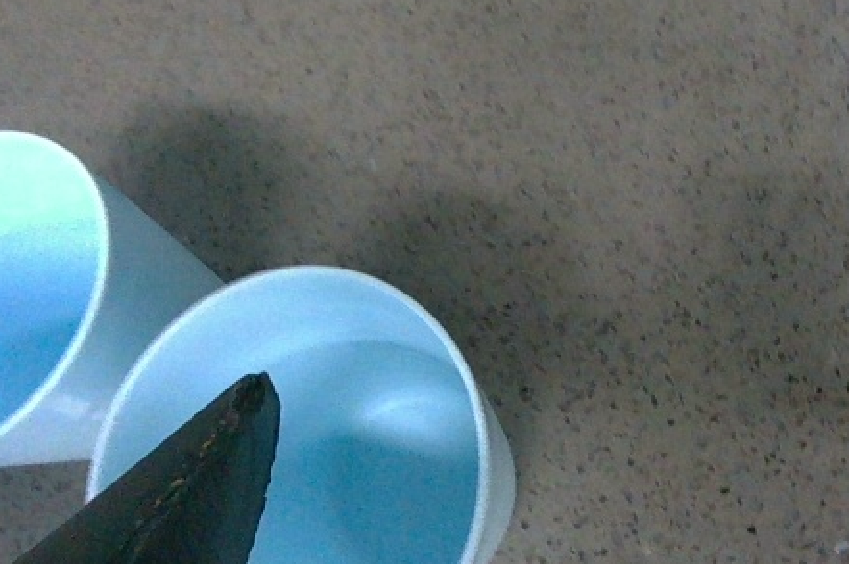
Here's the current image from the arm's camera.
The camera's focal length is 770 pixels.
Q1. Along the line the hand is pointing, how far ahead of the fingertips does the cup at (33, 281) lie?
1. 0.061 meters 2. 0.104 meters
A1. 2

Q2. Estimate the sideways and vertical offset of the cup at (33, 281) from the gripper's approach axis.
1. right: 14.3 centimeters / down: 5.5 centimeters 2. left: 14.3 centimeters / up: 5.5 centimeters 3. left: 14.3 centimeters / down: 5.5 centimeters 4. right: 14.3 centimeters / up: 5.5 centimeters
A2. 3

